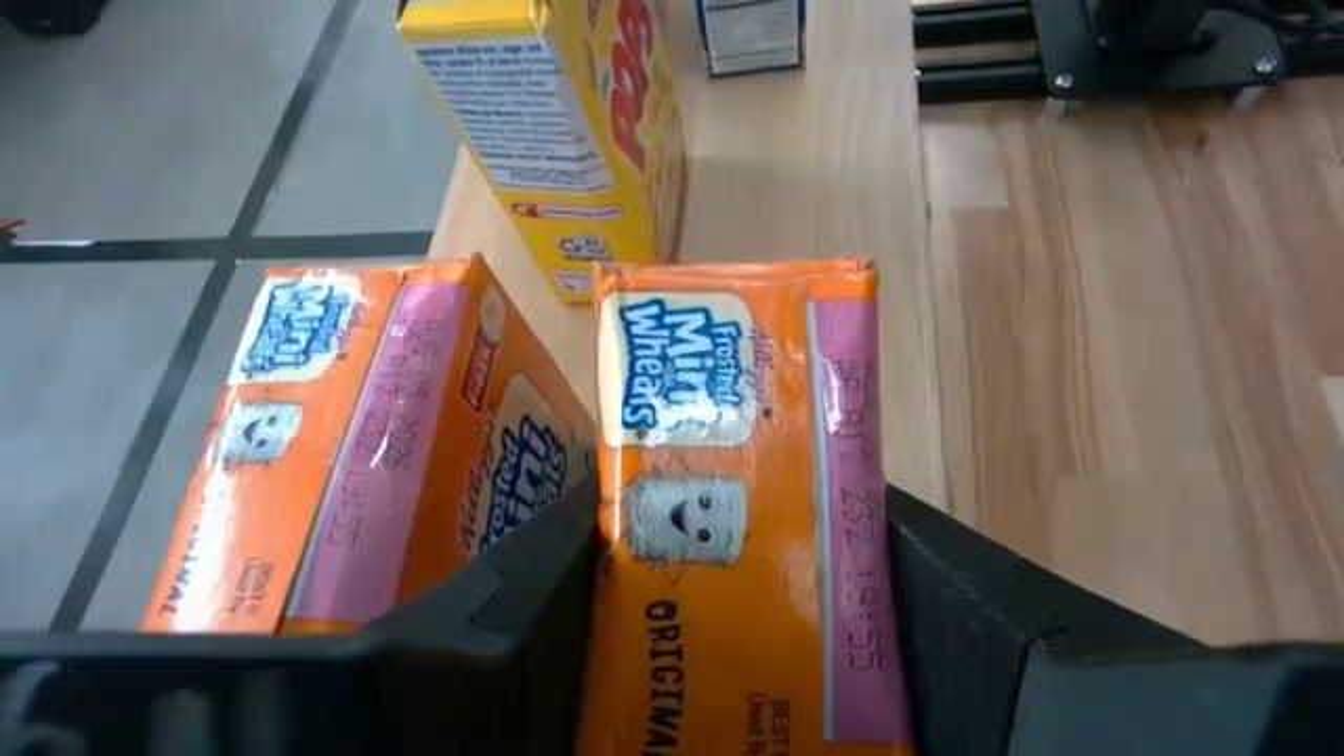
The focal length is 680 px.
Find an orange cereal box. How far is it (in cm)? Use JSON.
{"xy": [744, 658], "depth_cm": 8.0}
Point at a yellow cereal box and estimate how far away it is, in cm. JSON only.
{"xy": [549, 70], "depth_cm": 15.1}
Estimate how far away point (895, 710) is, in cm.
7.9
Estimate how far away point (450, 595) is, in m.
0.065
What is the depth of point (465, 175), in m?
0.295
